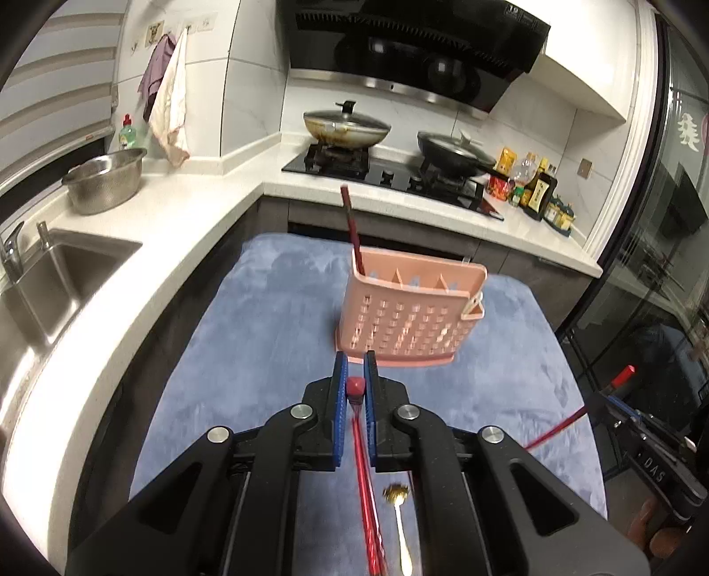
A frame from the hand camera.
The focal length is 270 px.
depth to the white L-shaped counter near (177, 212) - 485 mm
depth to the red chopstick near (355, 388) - 116 mm
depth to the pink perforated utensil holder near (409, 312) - 311 mm
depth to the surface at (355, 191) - 732 mm
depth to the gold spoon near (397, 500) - 225 mm
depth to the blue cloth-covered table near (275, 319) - 406 mm
